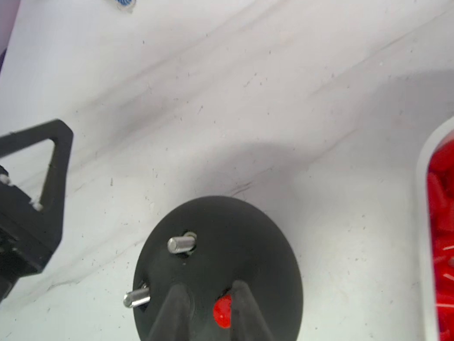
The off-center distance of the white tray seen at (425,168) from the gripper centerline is 134 millimetres to the right.
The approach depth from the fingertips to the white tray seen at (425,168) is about 90 millimetres.
